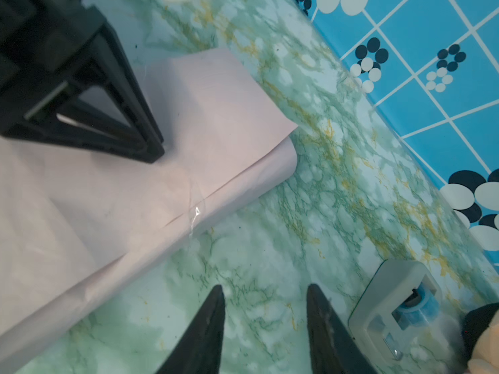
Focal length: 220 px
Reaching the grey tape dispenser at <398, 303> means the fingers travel 16 cm to the right, 16 cm down and 10 cm forward.
